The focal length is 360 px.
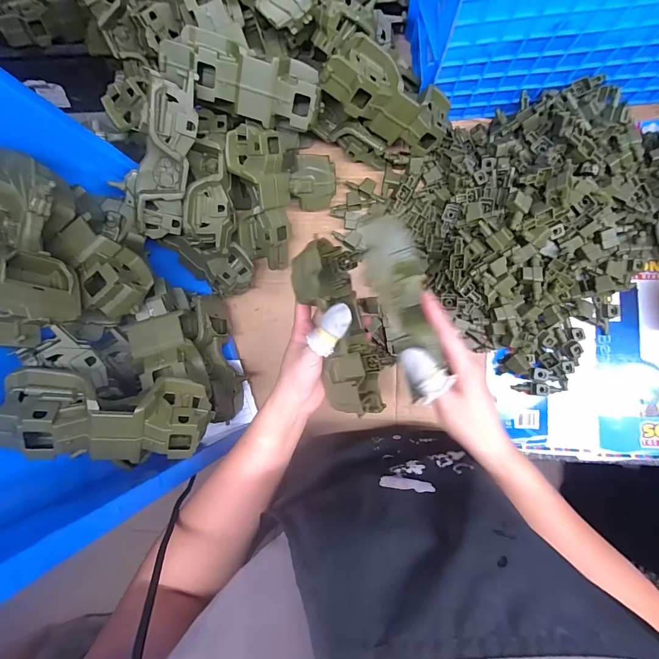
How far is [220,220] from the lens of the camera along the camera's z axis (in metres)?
0.46

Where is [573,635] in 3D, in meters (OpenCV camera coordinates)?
(0.117, 0.146, 0.171)

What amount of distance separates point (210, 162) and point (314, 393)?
13.33 inches

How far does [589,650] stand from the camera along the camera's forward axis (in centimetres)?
16.6

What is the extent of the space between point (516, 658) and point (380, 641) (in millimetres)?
62

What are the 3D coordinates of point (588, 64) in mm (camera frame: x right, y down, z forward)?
(328, -336, 452)

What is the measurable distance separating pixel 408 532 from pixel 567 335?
43.2cm

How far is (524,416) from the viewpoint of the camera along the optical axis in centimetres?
53.0

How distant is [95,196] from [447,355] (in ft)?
1.53

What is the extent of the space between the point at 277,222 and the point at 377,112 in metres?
0.20

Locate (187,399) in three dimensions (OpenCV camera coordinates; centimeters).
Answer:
(-14.7, 7.3, 36.8)

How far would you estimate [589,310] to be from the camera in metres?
0.51

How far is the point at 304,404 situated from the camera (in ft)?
1.18

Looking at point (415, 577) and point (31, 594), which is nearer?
point (415, 577)

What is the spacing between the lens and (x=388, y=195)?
55.7cm

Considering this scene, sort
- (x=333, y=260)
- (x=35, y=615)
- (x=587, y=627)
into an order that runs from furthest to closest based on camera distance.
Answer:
1. (x=35, y=615)
2. (x=333, y=260)
3. (x=587, y=627)

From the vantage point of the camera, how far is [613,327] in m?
0.55

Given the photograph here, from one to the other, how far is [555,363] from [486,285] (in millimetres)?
162

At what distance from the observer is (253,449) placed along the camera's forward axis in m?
0.34

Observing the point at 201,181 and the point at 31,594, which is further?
the point at 31,594

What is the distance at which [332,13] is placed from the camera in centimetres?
41.9

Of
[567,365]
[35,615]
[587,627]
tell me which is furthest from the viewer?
[35,615]

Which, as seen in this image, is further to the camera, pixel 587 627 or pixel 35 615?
pixel 35 615
